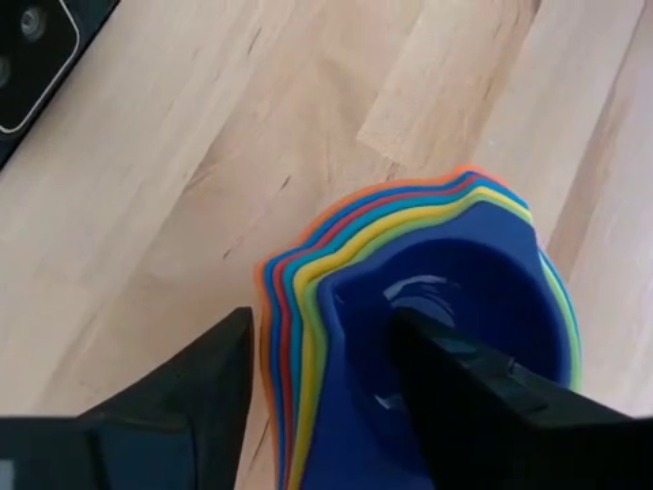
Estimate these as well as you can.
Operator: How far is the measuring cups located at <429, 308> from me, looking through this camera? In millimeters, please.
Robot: 107
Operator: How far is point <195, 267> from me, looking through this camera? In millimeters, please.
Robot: 153
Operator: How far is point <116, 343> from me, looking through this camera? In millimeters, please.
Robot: 144
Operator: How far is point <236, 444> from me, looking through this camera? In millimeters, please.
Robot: 82
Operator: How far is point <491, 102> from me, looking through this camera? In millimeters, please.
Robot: 193
